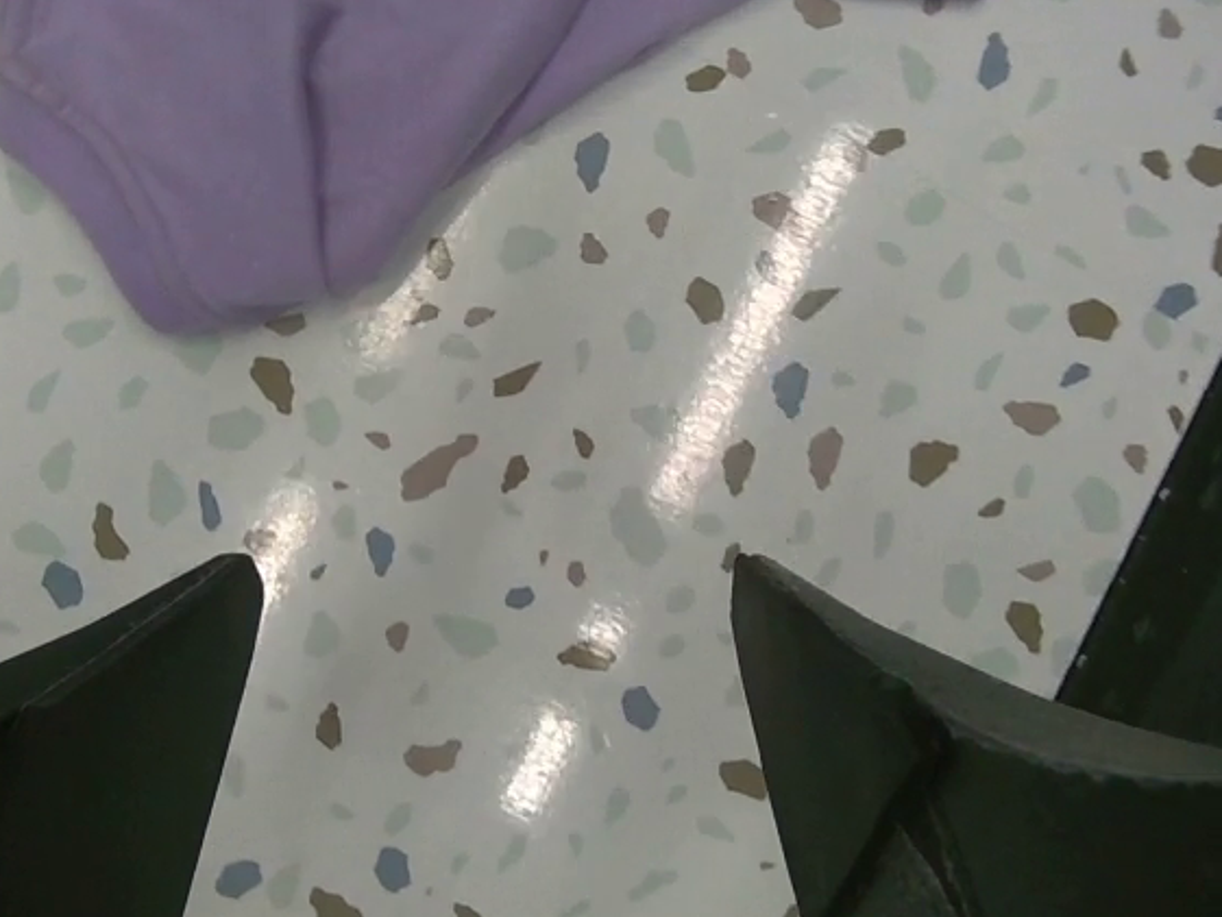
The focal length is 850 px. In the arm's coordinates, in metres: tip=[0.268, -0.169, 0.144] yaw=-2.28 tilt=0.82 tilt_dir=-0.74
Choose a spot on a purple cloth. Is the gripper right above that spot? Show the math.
Purple cloth: pixel (247, 88)
Where the gripper would land: (495, 497)
Error right in the picture: about -0.070 m
Error up in the picture: about 0.120 m
Picture right, in the arm's axes = (cos(yaw), sin(yaw)) = (cos(-2.28), sin(-2.28)) = (-0.651, -0.759)
Picture up, in the arm's axes = (-sin(yaw), cos(yaw)) = (0.759, -0.651)
Move = error right * picture right + error up * picture up = -0.070 * (-0.651, -0.759) + 0.120 * (0.759, -0.651) = (0.137, -0.025) m
Target = tip + move = (0.268, -0.169) + (0.137, -0.025) = (0.405, -0.194) m
Length of the move = sqrt(0.137^2 + (-0.025)^2) = 0.139 m
Lined up (within 0.02 m)? 0.139 >= 0.02, so no
